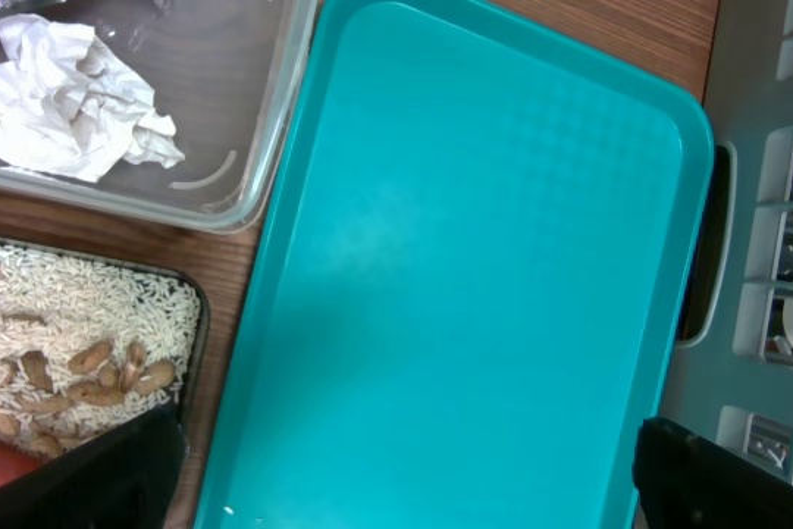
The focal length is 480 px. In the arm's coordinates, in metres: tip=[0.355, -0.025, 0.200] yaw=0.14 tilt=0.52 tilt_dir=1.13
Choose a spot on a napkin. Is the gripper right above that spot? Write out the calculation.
Napkin: pixel (53, 108)
Spot straight below the gripper: (307, 312)
Offset right in the picture ≈ -0.117 m
Offset up in the picture ≈ 0.101 m
Picture right, in the arm's axes = (cos(yaw), sin(yaw)) = (cos(0.14), sin(0.14)) = (0.990, 0.140)
Picture up, in the arm's axes = (-sin(yaw), cos(yaw)) = (-0.140, 0.990)
Move = offset right × picture right + offset up × picture up = -0.117 × (0.990, 0.140) + 0.101 × (-0.140, 0.990) = (-0.130, 0.084) m
Target = tip + move = (0.355, -0.025) + (-0.130, 0.084) = (0.225, 0.059) m
Distance to move = √((-0.130)² + 0.084²) = 0.155 m
Lined up (within 0.02 m)? 0.155 ≥ 0.02, so no
